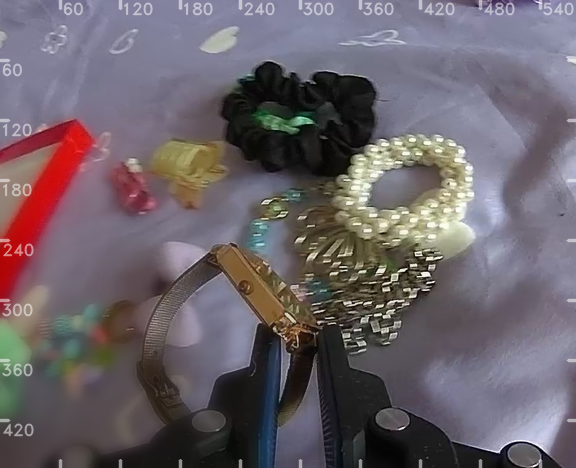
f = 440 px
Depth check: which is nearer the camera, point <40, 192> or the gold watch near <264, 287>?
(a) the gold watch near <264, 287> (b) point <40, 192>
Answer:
(a) the gold watch near <264, 287>
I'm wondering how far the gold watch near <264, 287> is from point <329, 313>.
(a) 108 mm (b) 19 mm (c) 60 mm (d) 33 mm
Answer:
(c) 60 mm
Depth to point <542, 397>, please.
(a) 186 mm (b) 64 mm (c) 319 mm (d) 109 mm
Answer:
(d) 109 mm
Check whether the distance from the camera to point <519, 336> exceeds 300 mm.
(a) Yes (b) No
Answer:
(b) No
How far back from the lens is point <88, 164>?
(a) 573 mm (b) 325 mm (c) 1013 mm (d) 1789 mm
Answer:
(b) 325 mm
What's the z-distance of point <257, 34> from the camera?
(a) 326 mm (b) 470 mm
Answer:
(a) 326 mm
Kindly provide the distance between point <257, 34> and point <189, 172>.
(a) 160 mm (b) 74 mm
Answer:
(a) 160 mm
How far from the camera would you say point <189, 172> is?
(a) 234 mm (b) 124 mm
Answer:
(a) 234 mm
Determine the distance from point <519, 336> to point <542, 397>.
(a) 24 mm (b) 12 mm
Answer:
(a) 24 mm
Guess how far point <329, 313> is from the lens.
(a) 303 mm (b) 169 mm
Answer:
(b) 169 mm
